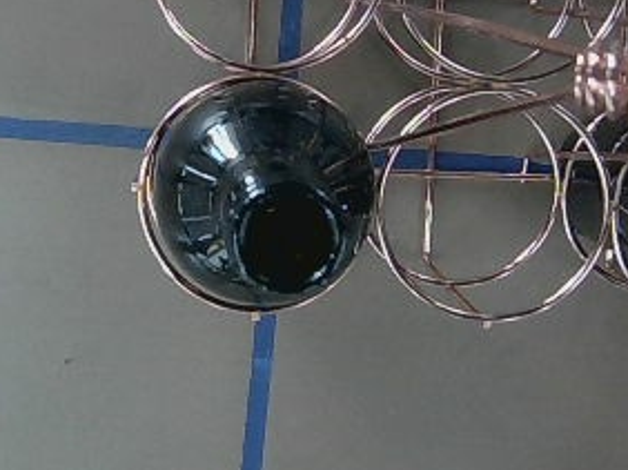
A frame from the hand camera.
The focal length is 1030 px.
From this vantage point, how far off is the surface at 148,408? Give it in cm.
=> 50.0 centimetres
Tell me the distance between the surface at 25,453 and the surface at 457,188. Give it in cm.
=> 24.4 centimetres
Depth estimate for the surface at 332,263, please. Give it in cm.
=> 23.3 centimetres
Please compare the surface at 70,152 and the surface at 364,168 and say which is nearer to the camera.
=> The surface at 364,168
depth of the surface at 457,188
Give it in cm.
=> 49.5 centimetres
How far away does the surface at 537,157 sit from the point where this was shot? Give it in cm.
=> 49.4 centimetres
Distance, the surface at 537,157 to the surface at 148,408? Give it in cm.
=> 22.2 centimetres
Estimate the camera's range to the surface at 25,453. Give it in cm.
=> 49.9 centimetres
